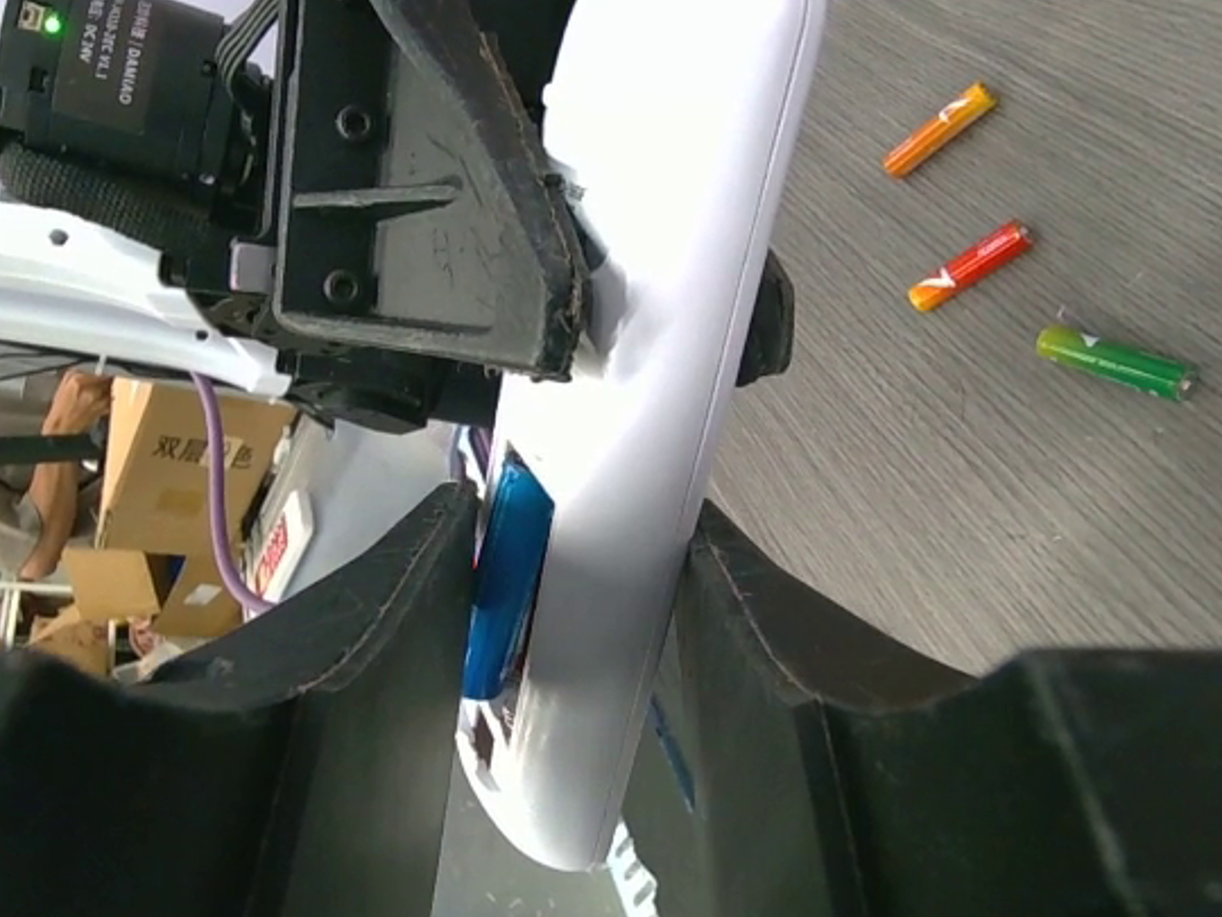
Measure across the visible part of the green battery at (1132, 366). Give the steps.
Physical size: about 4.2 cm
Endpoints: (1040, 338), (1193, 386)
Size in the image = sqrt((1193 - 1040)^2 + (386 - 338)^2) = 160 px
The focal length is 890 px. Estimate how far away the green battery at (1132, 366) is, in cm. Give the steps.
Distance from the camera = focal length * physical size / size in the image = 890 * 4.2 / 160 = 23.4 cm
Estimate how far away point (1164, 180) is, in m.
0.253
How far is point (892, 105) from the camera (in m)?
0.340
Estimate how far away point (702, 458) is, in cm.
11.5
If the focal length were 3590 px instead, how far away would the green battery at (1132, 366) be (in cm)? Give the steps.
Distance from the camera = focal length * physical size / size in the image = 3590 * 4.2 / 160 = 94.2 cm
